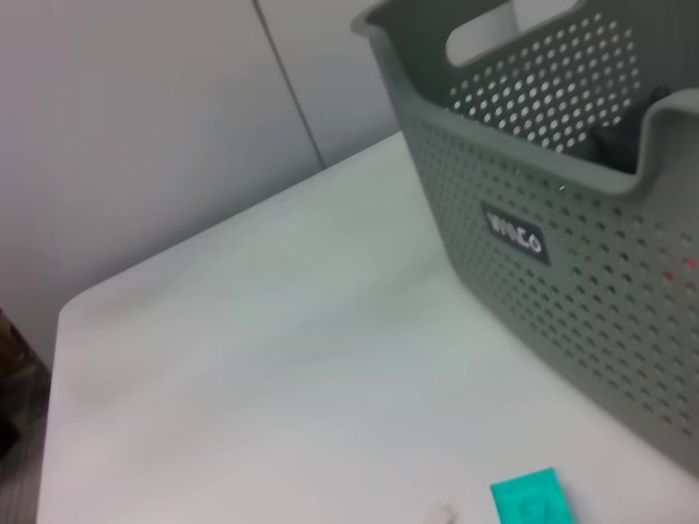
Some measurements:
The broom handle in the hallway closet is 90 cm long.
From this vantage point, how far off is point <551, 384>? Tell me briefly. Close to 14.6 inches.
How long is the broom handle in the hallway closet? The broom handle is 90 cm long.
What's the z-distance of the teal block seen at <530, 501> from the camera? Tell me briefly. Estimated at 12.0 inches.
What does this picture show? It shows a grey-green perforated plastic basket on a white tabletop, with a small teal object near the bottom edge.
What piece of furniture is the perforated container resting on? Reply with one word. Table
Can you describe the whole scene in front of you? A white table stands against a pale wall that has a dark vertical seam. On the right of the table is a grey-green plastic basket with many small holes, a handle opening and a dark label, and something dark is inside it. Near the bottom edge of the view are a small teal square object and a small pale pinkish thing.
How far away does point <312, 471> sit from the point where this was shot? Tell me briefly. Estimated at 15.1 inches.
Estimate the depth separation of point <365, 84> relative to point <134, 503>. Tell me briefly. Approximately 13.7 inches.
